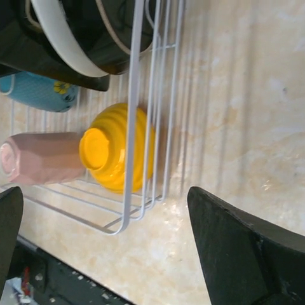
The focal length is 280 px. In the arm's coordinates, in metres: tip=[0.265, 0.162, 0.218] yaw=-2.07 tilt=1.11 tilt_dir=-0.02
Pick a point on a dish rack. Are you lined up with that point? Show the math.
Dish rack: pixel (135, 70)
Where the gripper would land if lowered straight down: (236, 179)
Offset right in the picture ≈ -0.052 m
Offset up in the picture ≈ 0.104 m
Picture right, in the arm's axes = (cos(yaw), sin(yaw)) = (cos(-2.07), sin(-2.07)) = (-0.479, -0.878)
Picture up, in the arm's axes = (-sin(yaw), cos(yaw)) = (0.878, -0.479)
Move = offset right × picture right + offset up × picture up = -0.052 × (-0.479, -0.878) + 0.104 × (0.878, -0.479) = (0.116, -0.004) m
Target = tip + move = (0.265, 0.162) + (0.116, -0.004) = (0.381, 0.158) m
Distance to move = √(0.116² + (-0.004)²) = 0.116 m
Lined up (within 0.02 m)? 0.116 ≥ 0.02, so no
